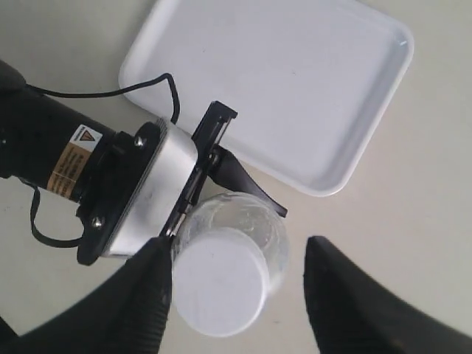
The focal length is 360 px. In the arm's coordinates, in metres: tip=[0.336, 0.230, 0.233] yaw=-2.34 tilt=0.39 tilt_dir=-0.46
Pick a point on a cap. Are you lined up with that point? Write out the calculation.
Cap: at (219, 280)
Going straight down, the gripper lands at: (245, 249)
Gap right in the picture ≈ -0.009 m
Gap up in the picture ≈ -0.012 m
Picture right, in the arm's axes = (cos(yaw), sin(yaw)) = (cos(-2.34), sin(-2.34)) = (-0.696, -0.718)
Picture up, in the arm's axes = (-sin(yaw), cos(yaw)) = (0.718, -0.696)
Move = gap right × picture right + gap up × picture up = -0.009 × (-0.696, -0.718) + (-0.012) × (0.718, -0.696) = (-0.002, 0.015) m
Target = tip + move = (0.336, 0.230) + (-0.002, 0.015) = (0.334, 0.245) m
Length of the move = √((-0.002)² + 0.015²) = 0.015 m
Lined up (within 0.02 m)? 0.015 < 0.02, so yes
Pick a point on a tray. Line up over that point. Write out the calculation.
Tray: at (273, 82)
Going straight down, the gripper lands at: (245, 249)
Gap right in the picture ≈ 0.009 m
Gap up in the picture ≈ 0.123 m
Picture right, in the arm's axes = (cos(yaw), sin(yaw)) = (cos(-2.34), sin(-2.34)) = (-0.696, -0.718)
Picture up, in the arm's axes = (-sin(yaw), cos(yaw)) = (0.718, -0.696)
Move = gap right × picture right + gap up × picture up = 0.009 × (-0.696, -0.718) + 0.123 × (0.718, -0.696) = (0.082, -0.092) m
Target = tip + move = (0.336, 0.230) + (0.082, -0.092) = (0.418, 0.138) m
Length of the move = √(0.082² + (-0.092)²) = 0.123 m
Lined up already (within 0.02 m)? 0.123 ≥ 0.02, so no
